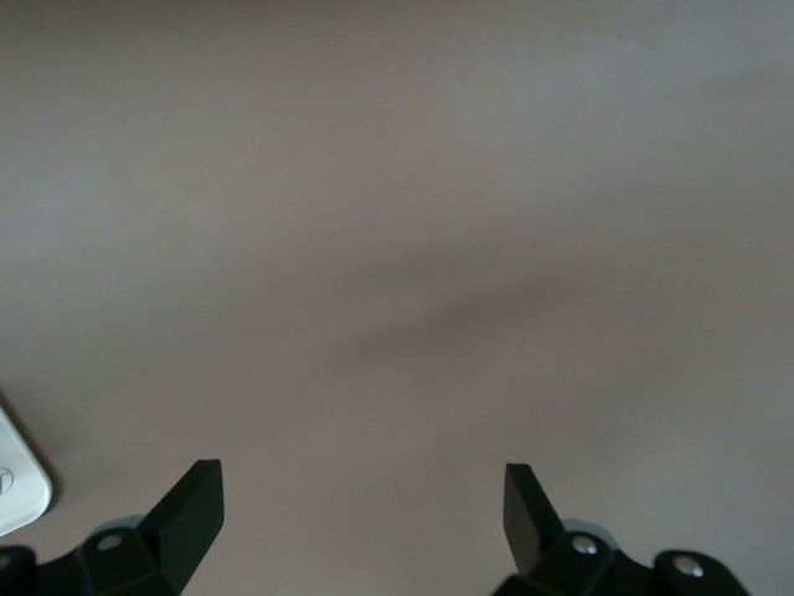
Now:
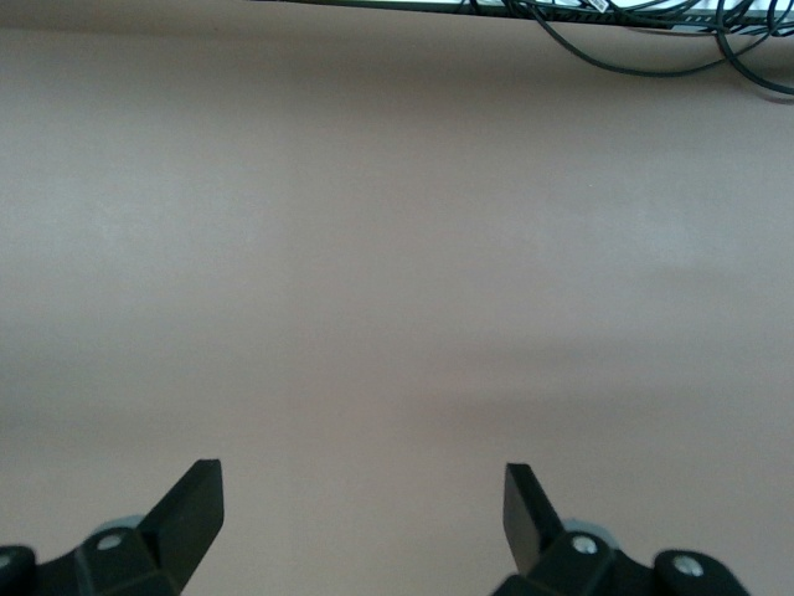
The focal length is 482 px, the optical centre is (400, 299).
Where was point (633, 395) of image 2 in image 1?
[705, 212]
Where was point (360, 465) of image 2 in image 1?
[478, 350]
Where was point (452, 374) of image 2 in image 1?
[542, 238]
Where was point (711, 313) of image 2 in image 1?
[761, 113]
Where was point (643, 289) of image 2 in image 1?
[697, 106]
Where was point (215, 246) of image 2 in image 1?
[277, 170]
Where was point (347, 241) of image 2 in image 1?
[411, 128]
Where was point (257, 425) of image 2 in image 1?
[372, 342]
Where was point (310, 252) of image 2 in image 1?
[377, 150]
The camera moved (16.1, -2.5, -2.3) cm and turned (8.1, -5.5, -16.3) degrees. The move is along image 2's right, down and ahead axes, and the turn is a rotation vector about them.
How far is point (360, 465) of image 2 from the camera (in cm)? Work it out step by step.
In image 1: (478, 350)
Lens distortion: small
Corrected for the turn = (478, 350) rotated by (-8.1, 5.5, 16.3) degrees = (500, 449)
Shift in x = 500 - 360 = 140 px
Pixels from centre = 500 - 400 = 100 px
Depth = (focal length * move right - pixels from centre * move ahead) / shift = (482 * 16.1 - 100 * (-2.3)) / 140 = (7760.2 - (-230)) / 140 = 7990.2 / 140 = 57.1 cm
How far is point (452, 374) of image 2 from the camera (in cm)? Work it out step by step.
In image 1: (542, 238)
Lens distortion: small
Corrected for the turn = (542, 238) rotated by (-8.1, 5.5, 16.3) degrees = (595, 355)
Shift in x = 595 - 452 = 143 px
Pixels from centre = 595 - 400 = 195 px
Depth = (focal length * move right - pixels from centre * move ahead) / shift = (482 * 16.1 - 195 * (-2.3)) / 143 = (7760.2 - (-448.5)) / 143 = 8208.7 / 143 = 57.4 cm
